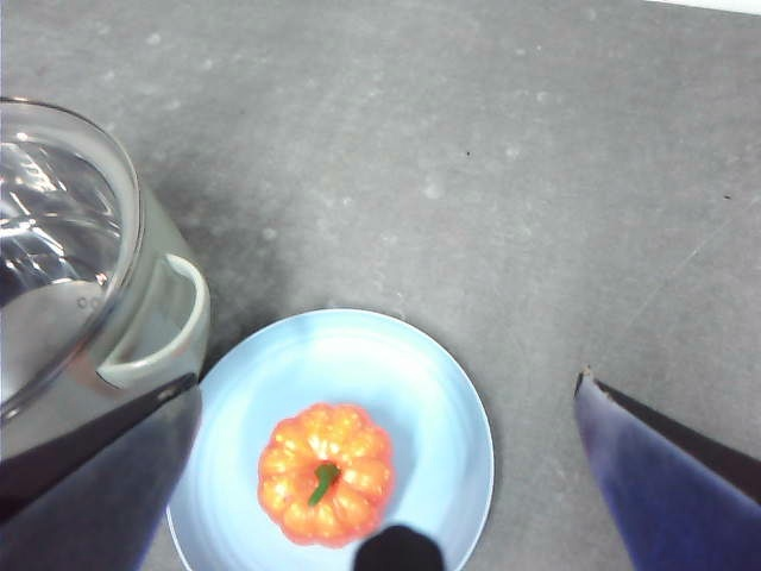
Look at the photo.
Input: Is the pumpkin too wide for the robot's fingers, which open to 6 cm? Return a boolean.
Output: True
Input: Which way in the image, up or down, should the robot move the pumpkin to put it at the plate located at [357, 357]?
Output: Up
